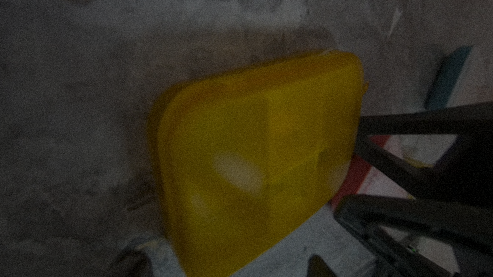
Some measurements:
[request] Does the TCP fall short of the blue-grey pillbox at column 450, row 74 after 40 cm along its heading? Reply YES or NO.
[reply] NO
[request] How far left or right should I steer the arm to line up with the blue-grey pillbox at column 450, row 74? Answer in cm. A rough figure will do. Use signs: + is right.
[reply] 21
